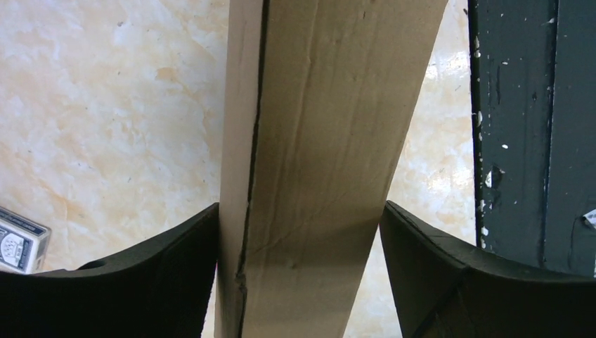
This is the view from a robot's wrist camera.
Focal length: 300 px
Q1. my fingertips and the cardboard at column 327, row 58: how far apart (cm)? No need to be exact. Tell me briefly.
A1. Around 8 cm to the cardboard at column 327, row 58.

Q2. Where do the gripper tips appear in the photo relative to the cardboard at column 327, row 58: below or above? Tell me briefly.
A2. In the photo, the gripper tips are below the cardboard at column 327, row 58.

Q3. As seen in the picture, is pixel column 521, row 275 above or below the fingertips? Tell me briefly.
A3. In the picture, pixel column 521, row 275 is below the fingertips.

